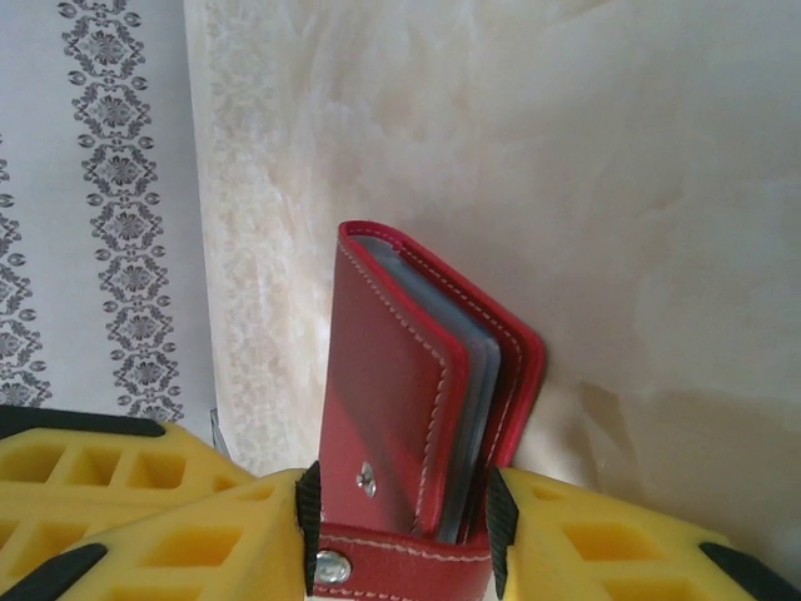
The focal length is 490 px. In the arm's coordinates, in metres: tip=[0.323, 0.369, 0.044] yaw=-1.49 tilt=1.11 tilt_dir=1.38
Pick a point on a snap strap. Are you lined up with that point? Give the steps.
Snap strap: pixel (333, 565)
Spot straight below the gripper: (441, 480)
Error right in the picture ~ -0.013 m
Error up in the picture ~ -0.022 m
Picture right, in the arm's axes = (cos(yaw), sin(yaw)) = (cos(-1.49), sin(-1.49)) = (0.081, -0.997)
Picture up, in the arm's axes = (-sin(yaw), cos(yaw)) = (0.997, 0.081)
Move = error right * picture right + error up * picture up = -0.013 * (0.081, -0.997) + (-0.022) * (0.997, 0.081) = (-0.023, 0.011) m
New position = tip + move = (0.323, 0.369) + (-0.023, 0.011) = (0.300, 0.380) m
Distance to move = sqrt((-0.023)**2 + 0.011**2) = 0.025 m
Lined up (within 0.02 m)? 0.025 >= 0.02, so no
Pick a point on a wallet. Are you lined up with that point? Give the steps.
Wallet: pixel (388, 376)
Spot straight below the gripper: (441, 480)
Error right in the picture ~ -0.022 m
Error up in the picture ~ 0.015 m
Picture right, in the arm's axes = (cos(yaw), sin(yaw)) = (cos(-1.49), sin(-1.49)) = (0.081, -0.997)
Picture up, in the arm's axes = (-sin(yaw), cos(yaw)) = (0.997, 0.081)
Move = error right * picture right + error up * picture up = -0.022 * (0.081, -0.997) + 0.015 * (0.997, 0.081) = (0.013, 0.023) m
New position = tip + move = (0.323, 0.369) + (0.013, 0.023) = (0.336, 0.392) m
Distance to move = sqrt(0.013**2 + 0.023**2) = 0.026 m
Lined up (within 0.02 m)? 0.026 >= 0.02, so no
